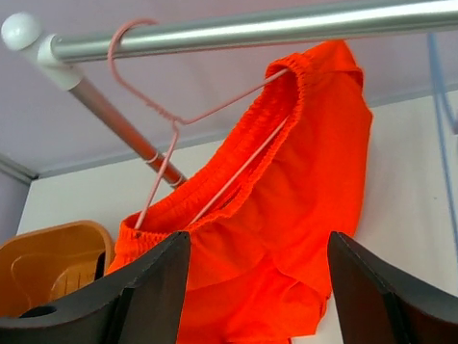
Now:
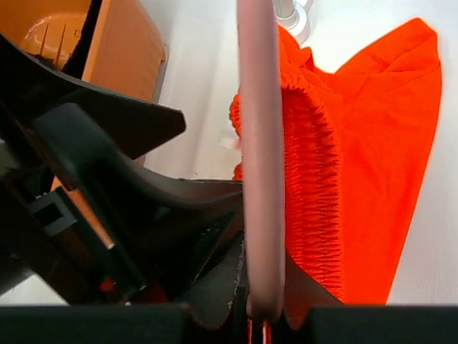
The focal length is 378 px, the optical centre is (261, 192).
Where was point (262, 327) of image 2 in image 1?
moved
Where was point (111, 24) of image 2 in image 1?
hidden
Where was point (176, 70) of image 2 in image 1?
hidden
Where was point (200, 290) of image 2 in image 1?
on the gripper
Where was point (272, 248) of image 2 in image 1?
moved
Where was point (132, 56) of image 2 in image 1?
hidden
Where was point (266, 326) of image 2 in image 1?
moved
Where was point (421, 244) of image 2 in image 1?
out of view
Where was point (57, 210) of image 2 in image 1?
out of view
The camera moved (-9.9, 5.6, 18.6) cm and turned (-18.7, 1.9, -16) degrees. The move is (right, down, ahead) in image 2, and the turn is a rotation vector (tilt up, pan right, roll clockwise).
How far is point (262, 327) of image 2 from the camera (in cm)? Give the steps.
Same point in image 1: it moved, so can't triangulate
Depth by eye ~ 8.7 cm
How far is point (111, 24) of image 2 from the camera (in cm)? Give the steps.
Same point in image 1: hidden, so can't triangulate
Depth by eye ~ 38.5 cm
